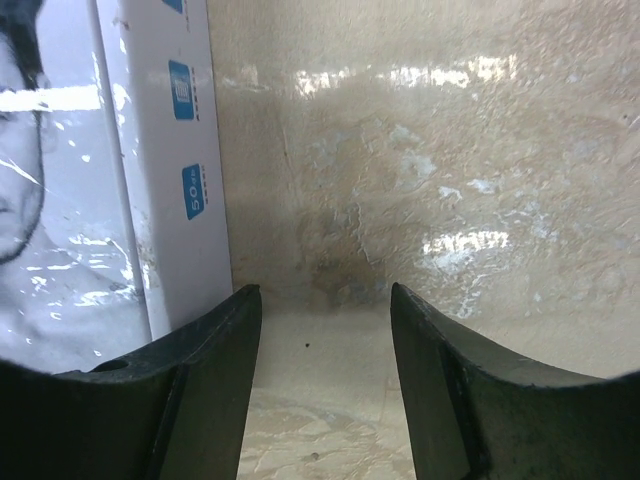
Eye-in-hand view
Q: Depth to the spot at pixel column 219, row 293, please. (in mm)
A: From where the picture was taken, the spot at pixel column 219, row 293 is about 145 millimetres away.
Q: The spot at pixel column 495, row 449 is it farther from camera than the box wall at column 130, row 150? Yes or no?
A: No
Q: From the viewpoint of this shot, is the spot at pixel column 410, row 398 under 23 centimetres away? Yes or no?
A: Yes
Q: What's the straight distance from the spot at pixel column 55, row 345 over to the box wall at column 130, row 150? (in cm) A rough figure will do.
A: As the crow flies, the spot at pixel column 55, row 345 to the box wall at column 130, row 150 is 6 centimetres.
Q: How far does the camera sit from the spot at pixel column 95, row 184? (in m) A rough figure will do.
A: In camera coordinates, the spot at pixel column 95, row 184 has a depth of 0.09 metres.
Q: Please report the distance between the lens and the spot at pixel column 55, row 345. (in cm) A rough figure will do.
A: In this image, the depth of the spot at pixel column 55, row 345 is roughly 11 centimetres.
